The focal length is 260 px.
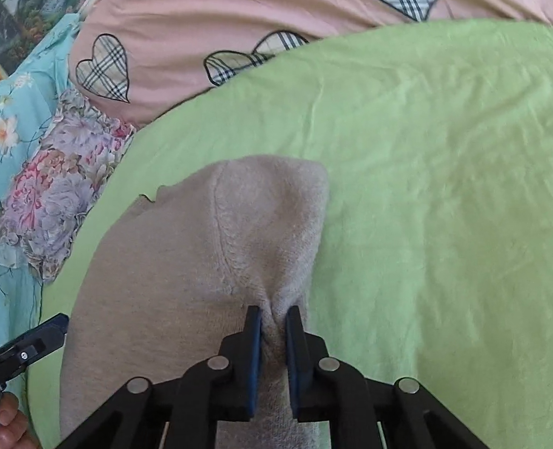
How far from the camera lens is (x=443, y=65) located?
23.1 centimetres

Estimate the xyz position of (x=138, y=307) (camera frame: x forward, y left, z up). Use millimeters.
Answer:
(158, 95, -55)

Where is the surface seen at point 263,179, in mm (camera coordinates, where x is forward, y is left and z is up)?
(195, 10, 34)

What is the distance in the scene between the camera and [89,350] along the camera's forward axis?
0.486 feet

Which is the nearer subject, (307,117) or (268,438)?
(268,438)

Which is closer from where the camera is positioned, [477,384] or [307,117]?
[477,384]

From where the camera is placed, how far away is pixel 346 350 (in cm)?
14.5

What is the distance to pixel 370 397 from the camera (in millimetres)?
59

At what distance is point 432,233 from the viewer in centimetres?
16.5

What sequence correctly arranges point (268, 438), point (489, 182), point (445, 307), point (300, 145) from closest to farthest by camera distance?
point (268, 438) → point (445, 307) → point (489, 182) → point (300, 145)

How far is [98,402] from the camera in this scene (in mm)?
125

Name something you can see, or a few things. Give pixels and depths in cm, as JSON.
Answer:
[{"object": "floral pillow", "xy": [57, 196], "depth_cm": 43.5}, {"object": "sweater", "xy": [171, 264], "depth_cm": 17.5}]

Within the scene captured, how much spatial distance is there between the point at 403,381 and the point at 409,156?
0.20 metres

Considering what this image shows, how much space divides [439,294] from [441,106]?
196 millimetres

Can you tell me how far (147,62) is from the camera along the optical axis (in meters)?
0.41

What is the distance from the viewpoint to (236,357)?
0.275 ft

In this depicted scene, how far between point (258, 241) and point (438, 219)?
131 millimetres
